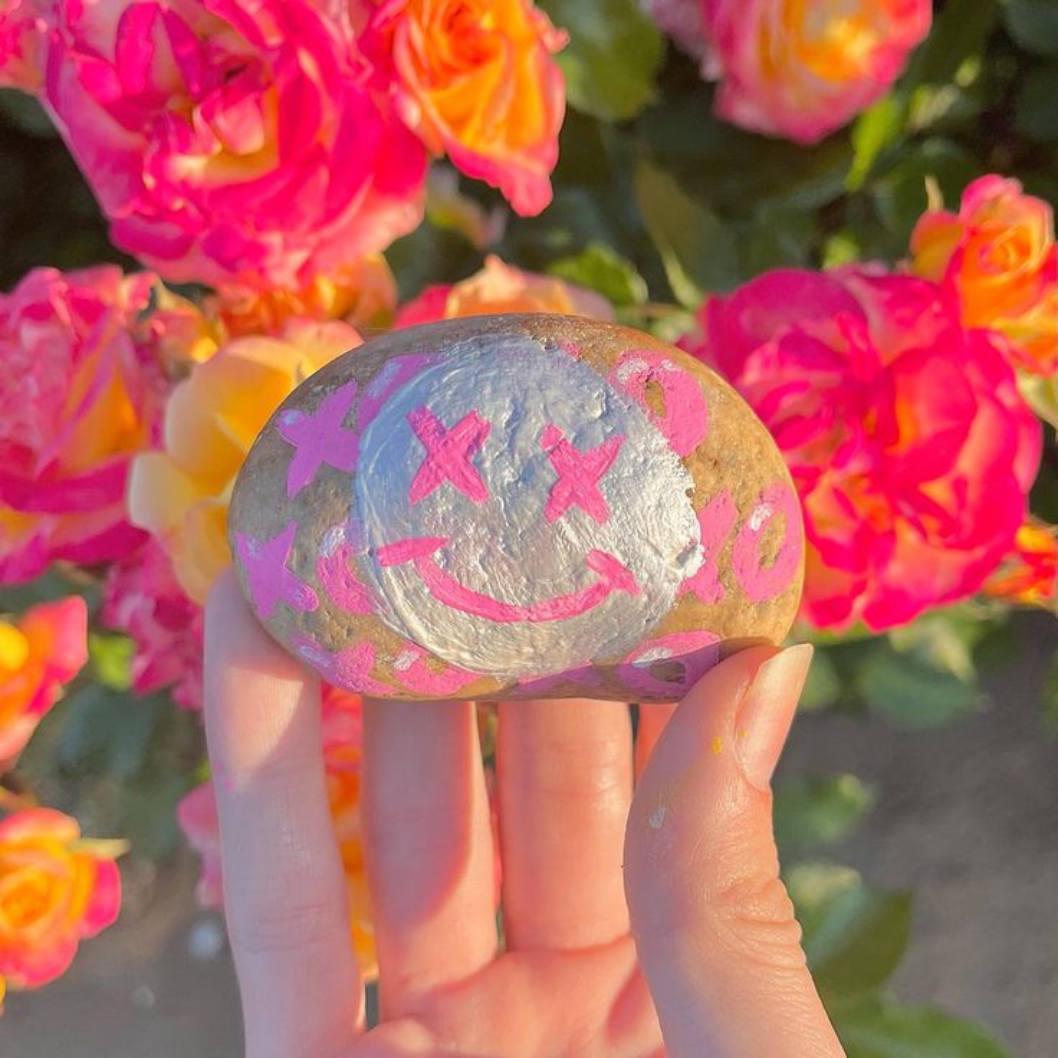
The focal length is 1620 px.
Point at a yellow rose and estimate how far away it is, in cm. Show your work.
Location: (220, 442)
Opposite edges: (163, 545), (292, 324)
Size in pixels = √((292 - 163)² + (545 - 324)²) = 256 px
True size ≈ 5.6 cm
Depth = focal length · true size / size in pixels = 1620 · 5.6 / 256 = 35.4 cm
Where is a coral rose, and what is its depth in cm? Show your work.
Location: (880, 433)
Opposite edges: (791, 272), (969, 594)
Size in pixels = √((969 - 791)² + (594 - 272)²) = 368 px
True size ≈ 7.8 cm
Depth = focal length · true size / size in pixels = 1620 · 7.8 / 368 = 34.3 cm
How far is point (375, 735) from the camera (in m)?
0.420
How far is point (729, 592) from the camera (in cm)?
33.4
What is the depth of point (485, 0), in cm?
33.8
